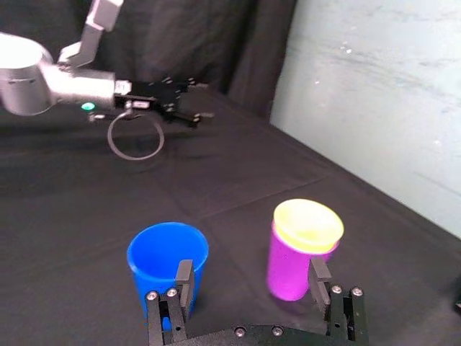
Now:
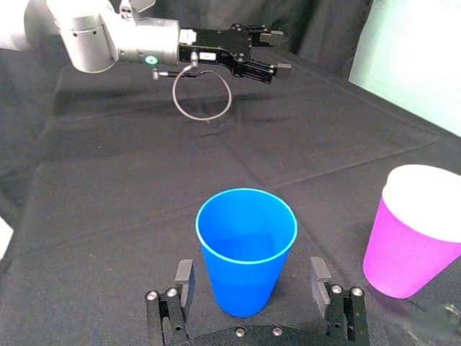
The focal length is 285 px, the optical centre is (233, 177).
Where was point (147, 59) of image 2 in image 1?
[83, 106]
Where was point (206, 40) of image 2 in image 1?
[140, 91]
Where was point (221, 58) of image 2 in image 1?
[153, 106]
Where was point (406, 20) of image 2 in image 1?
[313, 73]
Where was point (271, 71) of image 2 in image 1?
[196, 119]
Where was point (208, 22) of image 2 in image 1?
[144, 62]
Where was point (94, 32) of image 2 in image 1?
[31, 81]
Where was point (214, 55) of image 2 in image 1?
[147, 103]
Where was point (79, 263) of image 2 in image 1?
[14, 299]
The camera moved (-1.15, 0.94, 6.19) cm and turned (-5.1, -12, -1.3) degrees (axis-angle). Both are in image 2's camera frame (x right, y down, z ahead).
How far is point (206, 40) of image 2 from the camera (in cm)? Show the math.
Same point in image 1: (140, 91)
Lens distortion: small
With the camera's turn undone = (140, 91) rotated by (5.1, 12, 1.3) degrees = (203, 66)
Shift in y = 66 - 40 = 26 px
Pixels from centre = 66 - 177 = -111 px
Depth = (focal length × move down - pixels from centre × move ahead) / shift = (285 × 0.94 - (-111) × 6.19) / 26 = (267.9 - (-687.09)) / 26 = 954.99 / 26 = 36.7 cm
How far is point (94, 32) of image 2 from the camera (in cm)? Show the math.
Same point in image 1: (31, 81)
Lens distortion: small
With the camera's turn undone = (31, 81) rotated by (5.1, 12, 1.3) degrees = (108, 61)
Shift in y = 61 - 32 = 29 px
Pixels from centre = 61 - 177 = -116 px
Depth = (focal length × move down - pixels from centre × move ahead) / shift = (285 × 0.94 - (-116) × 6.19) / 29 = (267.9 - (-718.04)) / 29 = 985.94 / 29 = 34.0 cm
